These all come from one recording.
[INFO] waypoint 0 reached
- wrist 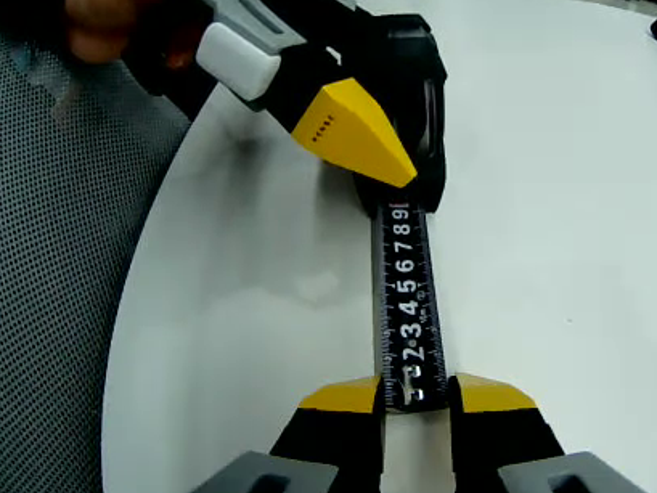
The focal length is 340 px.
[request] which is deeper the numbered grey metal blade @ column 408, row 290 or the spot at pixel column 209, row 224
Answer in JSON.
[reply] {"value": "spot at pixel column 209, row 224"}
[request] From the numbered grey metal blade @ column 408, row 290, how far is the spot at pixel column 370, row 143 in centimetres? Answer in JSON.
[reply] {"value_cm": 5.9}
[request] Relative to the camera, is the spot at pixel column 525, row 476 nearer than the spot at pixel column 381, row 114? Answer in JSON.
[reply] {"value": true}
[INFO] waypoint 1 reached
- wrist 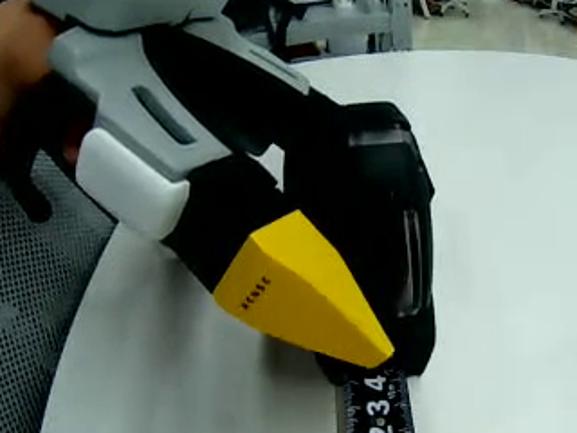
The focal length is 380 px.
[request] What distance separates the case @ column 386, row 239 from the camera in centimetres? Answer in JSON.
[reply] {"value_cm": 10.2}
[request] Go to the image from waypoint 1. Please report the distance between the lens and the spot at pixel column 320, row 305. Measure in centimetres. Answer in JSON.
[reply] {"value_cm": 9.5}
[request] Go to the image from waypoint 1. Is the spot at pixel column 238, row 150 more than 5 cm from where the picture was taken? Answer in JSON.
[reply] {"value": true}
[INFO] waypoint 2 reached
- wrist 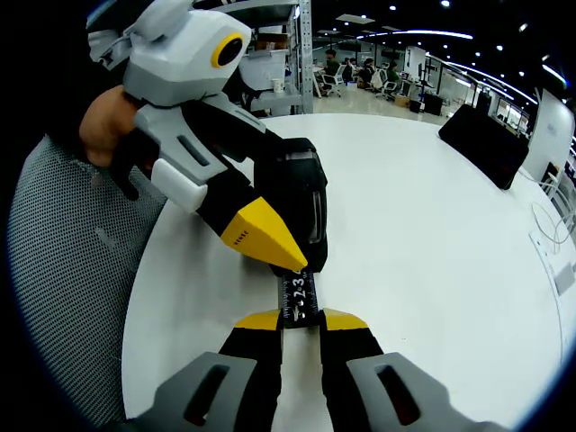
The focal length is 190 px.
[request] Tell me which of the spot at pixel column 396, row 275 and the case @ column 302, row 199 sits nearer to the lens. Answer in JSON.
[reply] {"value": "case @ column 302, row 199"}
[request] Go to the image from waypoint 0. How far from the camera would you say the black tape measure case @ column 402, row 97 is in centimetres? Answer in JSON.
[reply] {"value_cm": 12.8}
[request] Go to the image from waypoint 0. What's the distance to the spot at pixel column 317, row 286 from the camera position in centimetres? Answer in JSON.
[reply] {"value_cm": 16.0}
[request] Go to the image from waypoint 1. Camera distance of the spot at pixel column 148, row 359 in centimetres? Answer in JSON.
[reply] {"value_cm": 16.6}
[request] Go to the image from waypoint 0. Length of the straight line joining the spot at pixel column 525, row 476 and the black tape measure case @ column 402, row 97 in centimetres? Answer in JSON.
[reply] {"value_cm": 13.6}
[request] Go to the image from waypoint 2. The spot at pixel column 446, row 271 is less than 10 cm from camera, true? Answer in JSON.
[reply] {"value": false}
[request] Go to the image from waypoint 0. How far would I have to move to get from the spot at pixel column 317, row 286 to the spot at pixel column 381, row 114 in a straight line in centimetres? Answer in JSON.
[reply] {"value_cm": 8.2}
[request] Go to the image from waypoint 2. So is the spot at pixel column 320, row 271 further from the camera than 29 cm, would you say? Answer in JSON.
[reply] {"value": false}
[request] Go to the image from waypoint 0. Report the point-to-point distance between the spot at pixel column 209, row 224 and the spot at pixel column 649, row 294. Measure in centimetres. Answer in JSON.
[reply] {"value_cm": 24.6}
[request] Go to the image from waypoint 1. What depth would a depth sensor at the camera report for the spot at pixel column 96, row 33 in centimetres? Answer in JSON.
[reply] {"value_cm": 10.5}
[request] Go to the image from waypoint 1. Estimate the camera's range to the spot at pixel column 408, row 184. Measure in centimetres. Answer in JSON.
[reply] {"value_cm": 10.0}
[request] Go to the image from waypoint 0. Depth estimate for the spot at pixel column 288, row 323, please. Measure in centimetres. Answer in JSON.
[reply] {"value_cm": 15.3}
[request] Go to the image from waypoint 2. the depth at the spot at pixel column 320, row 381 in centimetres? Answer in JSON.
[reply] {"value_cm": 9.0}
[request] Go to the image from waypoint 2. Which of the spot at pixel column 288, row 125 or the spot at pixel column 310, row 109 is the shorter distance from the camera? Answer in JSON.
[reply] {"value": "spot at pixel column 288, row 125"}
